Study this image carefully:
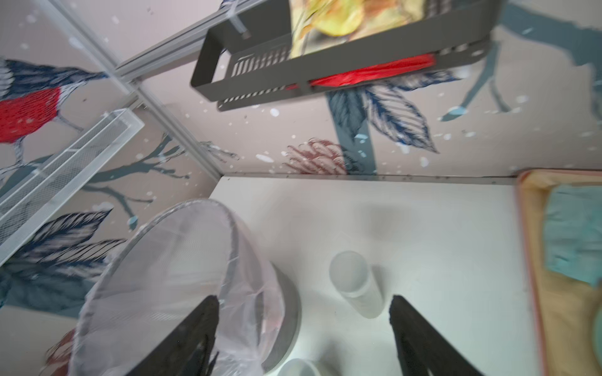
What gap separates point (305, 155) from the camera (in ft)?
2.130

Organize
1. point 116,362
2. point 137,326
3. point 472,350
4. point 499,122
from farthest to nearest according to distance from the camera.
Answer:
point 499,122
point 472,350
point 137,326
point 116,362

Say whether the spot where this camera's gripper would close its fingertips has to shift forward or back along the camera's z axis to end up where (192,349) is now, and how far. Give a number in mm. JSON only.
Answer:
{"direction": "back", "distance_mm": 18}

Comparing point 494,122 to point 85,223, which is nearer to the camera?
point 494,122

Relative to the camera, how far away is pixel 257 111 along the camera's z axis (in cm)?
58.1

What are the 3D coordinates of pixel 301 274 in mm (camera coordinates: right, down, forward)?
(-2, 193, 489)

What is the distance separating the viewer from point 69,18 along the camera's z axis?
50.1cm

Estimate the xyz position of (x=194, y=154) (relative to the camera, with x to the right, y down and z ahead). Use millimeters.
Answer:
(-412, -113, 806)

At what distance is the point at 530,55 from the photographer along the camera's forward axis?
1.018 ft

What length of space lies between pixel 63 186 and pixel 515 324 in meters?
0.880

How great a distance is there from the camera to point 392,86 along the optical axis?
0.414 metres

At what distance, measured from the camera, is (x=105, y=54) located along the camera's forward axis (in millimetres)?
560

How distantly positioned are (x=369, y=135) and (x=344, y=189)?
147mm

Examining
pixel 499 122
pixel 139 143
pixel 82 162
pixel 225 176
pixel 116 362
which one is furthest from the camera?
pixel 225 176

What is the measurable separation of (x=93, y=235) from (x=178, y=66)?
1.587 feet

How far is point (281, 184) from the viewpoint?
0.692 metres

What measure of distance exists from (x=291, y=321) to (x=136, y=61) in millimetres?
683

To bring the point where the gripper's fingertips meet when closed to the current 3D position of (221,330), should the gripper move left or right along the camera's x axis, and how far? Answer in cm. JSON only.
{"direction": "left", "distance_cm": 8.3}

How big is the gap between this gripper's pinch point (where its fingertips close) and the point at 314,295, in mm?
396

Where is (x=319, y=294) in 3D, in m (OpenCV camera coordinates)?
(0.037, 0.216, 0.449)

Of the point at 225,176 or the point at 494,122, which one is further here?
the point at 225,176

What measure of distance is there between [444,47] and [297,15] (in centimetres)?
19.1

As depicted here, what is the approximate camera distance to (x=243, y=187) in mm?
756

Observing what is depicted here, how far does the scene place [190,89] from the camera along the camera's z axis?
1.962 ft

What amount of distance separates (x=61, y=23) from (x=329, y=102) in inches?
26.06

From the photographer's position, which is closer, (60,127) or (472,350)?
(472,350)

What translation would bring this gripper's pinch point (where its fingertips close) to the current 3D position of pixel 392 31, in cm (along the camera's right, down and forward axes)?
(8.4, -18.6, 10.3)
